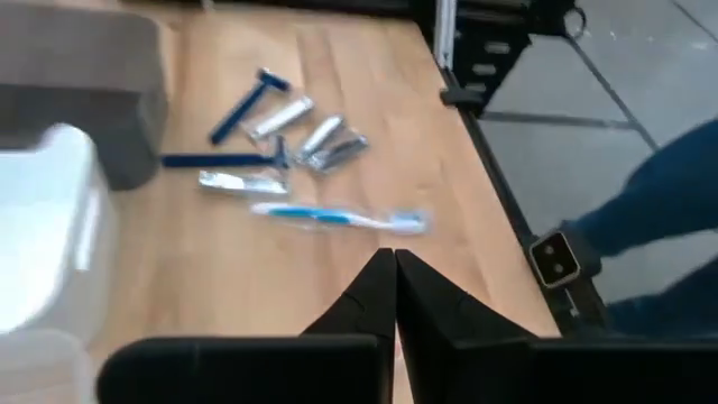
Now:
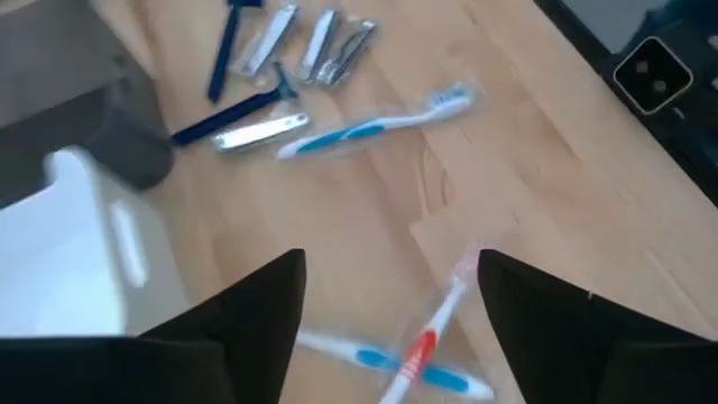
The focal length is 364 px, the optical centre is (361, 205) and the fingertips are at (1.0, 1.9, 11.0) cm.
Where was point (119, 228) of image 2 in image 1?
[86, 212]
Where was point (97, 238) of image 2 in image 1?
[67, 211]
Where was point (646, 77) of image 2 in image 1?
[551, 259]
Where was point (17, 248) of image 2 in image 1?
out of view
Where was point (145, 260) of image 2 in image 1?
[92, 251]
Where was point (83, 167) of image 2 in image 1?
[85, 148]
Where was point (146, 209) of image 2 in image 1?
[110, 207]
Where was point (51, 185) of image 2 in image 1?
[42, 150]
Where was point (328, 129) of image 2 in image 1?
[302, 204]
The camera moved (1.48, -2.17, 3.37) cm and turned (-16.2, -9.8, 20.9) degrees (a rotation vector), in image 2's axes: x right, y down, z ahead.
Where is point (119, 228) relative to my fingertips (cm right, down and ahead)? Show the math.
Match in image 1: (86, 212)
Lens distortion: small
With the camera's turn undone = (86, 212) rotated by (16.2, 9.8, -20.9) degrees = (173, 193)
Parallax in x = 173 - 119 = 54 px
Pixels from centre = 173 - 361 = -188 px
Depth = (focal length × move right - pixels from centre × move ahead) / parallax = (364 × 1.48 - (-188) × 3.37) / 54 = (538.72 - (-633.56)) / 54 = 1172.28 / 54 = 21.7 cm
Right of the camera ≈ -14.6 cm
Down from the camera ≈ 1.4 cm
From the fingertips = (right, down, depth) - fingertips = (-14.6, 1.4, 21.7) - (1.0, 1.9, 11.0) = (-15.6, -0.5, 10.7) cm
Between the fingers? no
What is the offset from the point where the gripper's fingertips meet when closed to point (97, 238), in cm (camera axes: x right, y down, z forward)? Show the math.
Match in image 1: (67, 211)
Lens distortion: small
With the camera's turn undone = (67, 211) rotated by (16.2, 9.8, -20.9) degrees = (159, 197)
Parallax in x = 159 - 97 = 62 px
Pixels from centre = 159 - 361 = -202 px
Depth = (focal length × move right - pixels from centre × move ahead) / parallax = (364 × 1.48 - (-202) × 3.37) / 62 = (538.72 - (-680.74)) / 62 = 1219.46 / 62 = 19.7 cm
Right of the camera ≈ -14.5 cm
Down from the camera ≈ 1.8 cm
From the fingertips = (right, down, depth) - fingertips = (-14.5, 1.8, 19.7) - (1.0, 1.9, 11.0) = (-15.5, -0.1, 8.7) cm
Between the fingers? no
